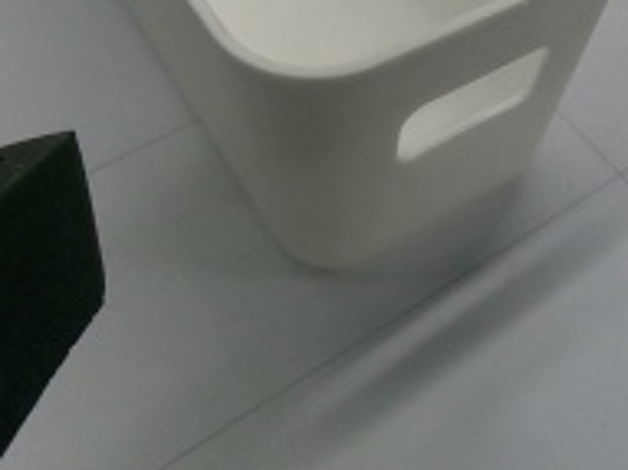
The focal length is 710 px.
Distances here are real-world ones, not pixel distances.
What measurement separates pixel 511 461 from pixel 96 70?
182mm

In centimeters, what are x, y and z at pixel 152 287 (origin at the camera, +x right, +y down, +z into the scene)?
(-4.5, 1.5, 20.9)

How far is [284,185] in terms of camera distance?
16.5cm

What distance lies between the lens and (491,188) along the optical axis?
0.209 metres

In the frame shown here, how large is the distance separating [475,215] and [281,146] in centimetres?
8.7

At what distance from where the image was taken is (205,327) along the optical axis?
0.662 feet

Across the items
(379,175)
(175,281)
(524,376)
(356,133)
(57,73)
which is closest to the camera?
(356,133)

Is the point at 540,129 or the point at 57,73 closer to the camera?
the point at 540,129

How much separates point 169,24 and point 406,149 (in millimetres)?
66

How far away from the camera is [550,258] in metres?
0.204

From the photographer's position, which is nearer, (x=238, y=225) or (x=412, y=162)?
(x=412, y=162)

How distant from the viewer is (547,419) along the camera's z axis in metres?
0.182

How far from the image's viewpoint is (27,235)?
0.262 feet

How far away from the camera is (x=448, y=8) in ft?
0.769

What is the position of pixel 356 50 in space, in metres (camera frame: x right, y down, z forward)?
(0.015, -0.063, 0.244)

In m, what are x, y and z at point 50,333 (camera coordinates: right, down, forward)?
(-0.029, 0.011, 0.085)

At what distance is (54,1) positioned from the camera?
26.6 centimetres

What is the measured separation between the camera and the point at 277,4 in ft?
0.840

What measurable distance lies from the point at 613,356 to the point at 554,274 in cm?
2.8

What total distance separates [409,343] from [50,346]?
0.124 meters

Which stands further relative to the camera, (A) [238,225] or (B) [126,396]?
(A) [238,225]

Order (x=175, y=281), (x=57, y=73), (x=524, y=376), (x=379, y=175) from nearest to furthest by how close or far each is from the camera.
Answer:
(x=379, y=175) < (x=524, y=376) < (x=175, y=281) < (x=57, y=73)
